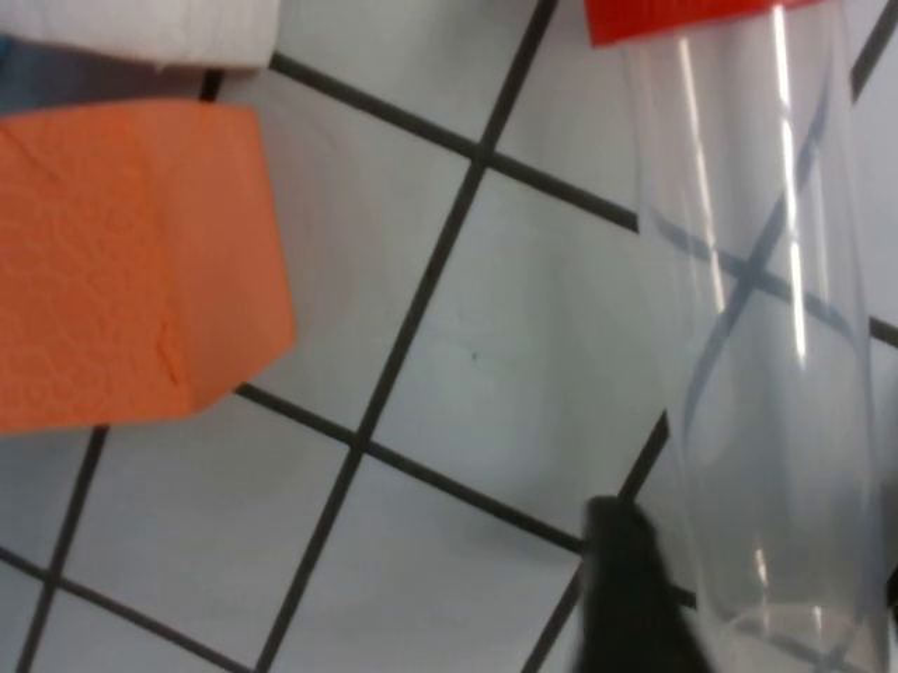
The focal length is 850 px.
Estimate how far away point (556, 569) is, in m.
0.15
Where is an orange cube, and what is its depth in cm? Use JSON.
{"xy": [126, 267], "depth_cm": 9.9}
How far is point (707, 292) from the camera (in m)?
0.12
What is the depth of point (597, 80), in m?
0.13
